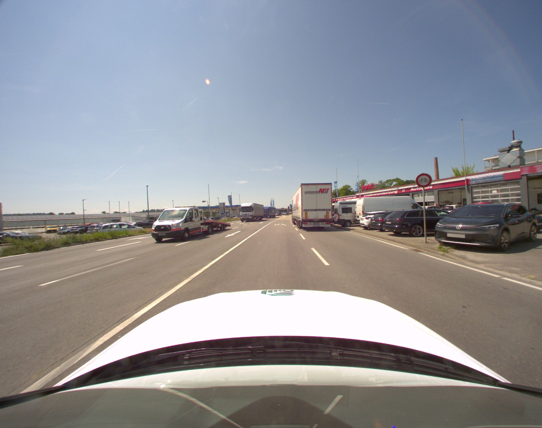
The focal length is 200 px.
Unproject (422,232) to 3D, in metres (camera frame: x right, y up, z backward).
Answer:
(7.65, -1.01, -10.49)

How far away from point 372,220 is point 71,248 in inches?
734

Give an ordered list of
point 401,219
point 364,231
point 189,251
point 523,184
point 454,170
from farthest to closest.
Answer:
point 454,170 > point 523,184 > point 364,231 > point 401,219 > point 189,251

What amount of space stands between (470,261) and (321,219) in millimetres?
10635

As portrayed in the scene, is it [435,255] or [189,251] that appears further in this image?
[189,251]

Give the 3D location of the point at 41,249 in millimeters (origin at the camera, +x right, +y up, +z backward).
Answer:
(-12471, -1917, -10819)

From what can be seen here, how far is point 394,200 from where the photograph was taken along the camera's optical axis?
18.2 m

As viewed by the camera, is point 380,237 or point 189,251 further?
point 380,237

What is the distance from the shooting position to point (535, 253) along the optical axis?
622 cm

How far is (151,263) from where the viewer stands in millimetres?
6762

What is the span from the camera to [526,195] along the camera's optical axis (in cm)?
2120

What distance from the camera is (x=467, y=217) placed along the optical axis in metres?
7.88

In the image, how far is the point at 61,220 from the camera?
234ft

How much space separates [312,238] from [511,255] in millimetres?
7756

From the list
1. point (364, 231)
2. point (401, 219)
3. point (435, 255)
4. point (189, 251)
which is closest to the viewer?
point (435, 255)

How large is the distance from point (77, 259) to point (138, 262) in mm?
3323

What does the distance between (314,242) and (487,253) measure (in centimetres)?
629

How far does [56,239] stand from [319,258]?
613 inches

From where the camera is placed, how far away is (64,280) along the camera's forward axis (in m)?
5.12

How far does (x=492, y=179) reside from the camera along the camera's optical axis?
23528 millimetres

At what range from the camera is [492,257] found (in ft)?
20.3

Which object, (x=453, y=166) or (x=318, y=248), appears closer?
(x=318, y=248)

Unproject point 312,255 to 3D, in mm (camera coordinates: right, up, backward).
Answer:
(1351, -1541, -7369)
